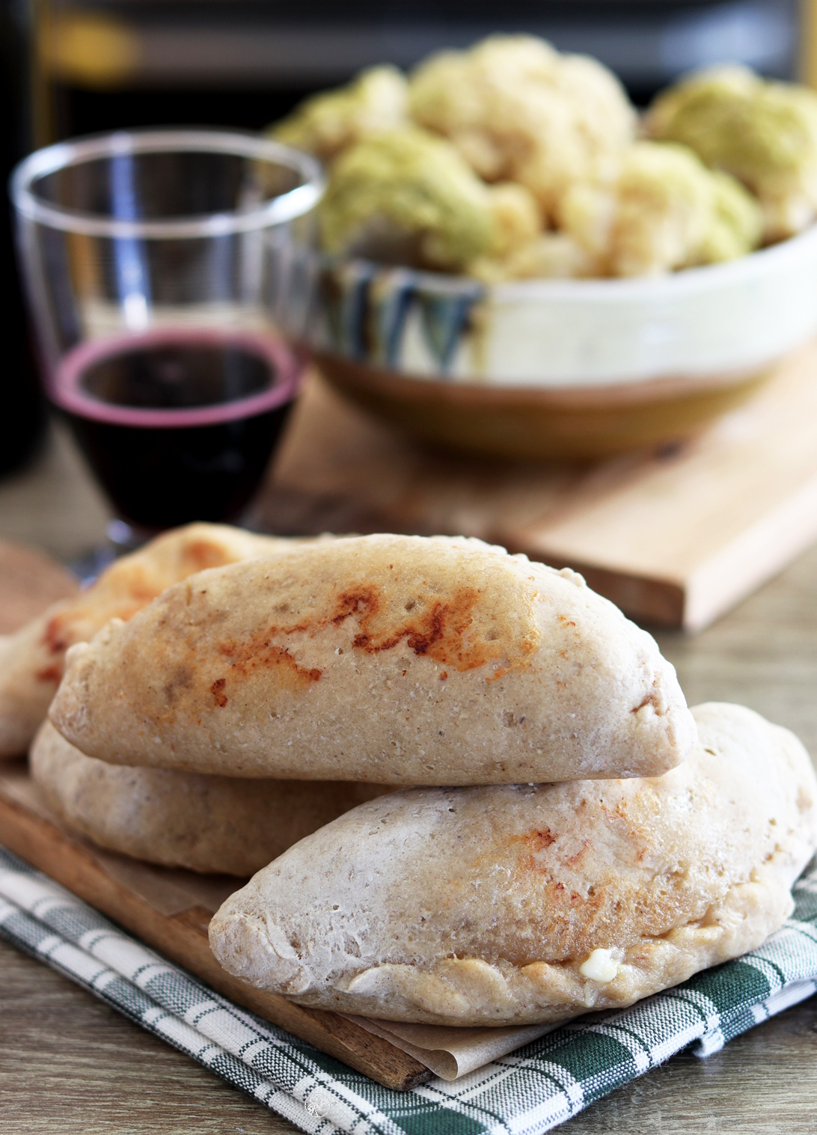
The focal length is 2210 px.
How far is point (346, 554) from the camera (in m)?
0.46
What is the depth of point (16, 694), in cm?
52.8
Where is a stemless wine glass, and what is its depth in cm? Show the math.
Location: (168, 310)
Endpoints: (158, 133), (185, 521)
Apparent size = √((185 - 158)² + (521 - 133)²) = 389 px
Physical size ≈ 11.3 cm
Distance from the camera = focal length · physical size / apparent size = 2210 · 11.3 / 389 = 64.2 cm
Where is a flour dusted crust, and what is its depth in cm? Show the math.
Location: (378, 672)
Endpoints: (69, 667), (673, 676)
Apparent size = √((673 - 69)² + (676 - 667)²) = 604 px
Physical size ≈ 12.3 cm
Distance from the camera = focal length · physical size / apparent size = 2210 · 12.3 / 604 = 45.0 cm
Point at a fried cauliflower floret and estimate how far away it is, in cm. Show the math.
Location: (524, 112)
Endpoints: (411, 81), (631, 140)
Apparent size = √((631 - 411)² + (140 - 81)²) = 228 px
Physical size ≈ 7.0 cm
Distance from the camera = focal length · physical size / apparent size = 2210 · 7.0 / 228 = 67.9 cm
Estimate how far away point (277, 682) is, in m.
0.45
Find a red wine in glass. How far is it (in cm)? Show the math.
Location: (178, 418)
Endpoints: (72, 427), (289, 408)
Apparent size = √((289 - 72)² + (427 - 408)²) = 218 px
Physical size ≈ 6.3 cm
Distance from the camera = focal length · physical size / apparent size = 2210 · 6.3 / 218 = 63.9 cm
